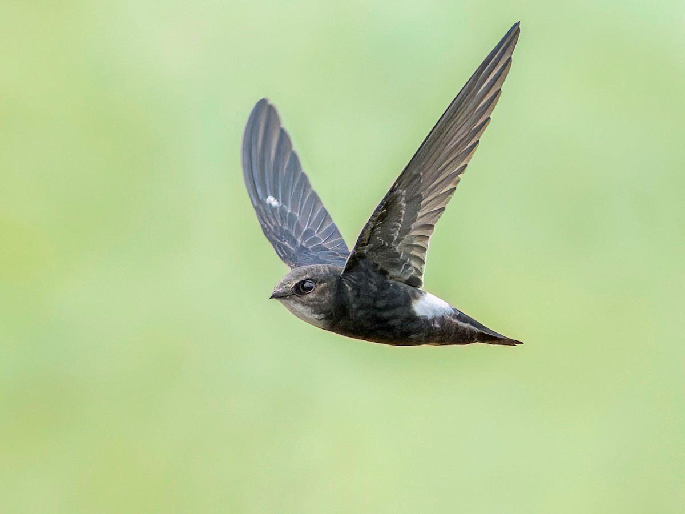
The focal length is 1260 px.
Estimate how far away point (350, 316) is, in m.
0.547
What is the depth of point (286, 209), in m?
0.697
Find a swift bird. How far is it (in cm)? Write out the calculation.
Pixel: (385, 239)
Opposite edges: (308, 321), (514, 25)
Span in the image = √((514 − 308)² + (321 − 25)²) = 361 px
Real span ≈ 16.0 cm
Distance = focal length × real span / span in the image = 1260 × 16.0 / 361 = 55.8 cm
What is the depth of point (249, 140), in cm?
68.1
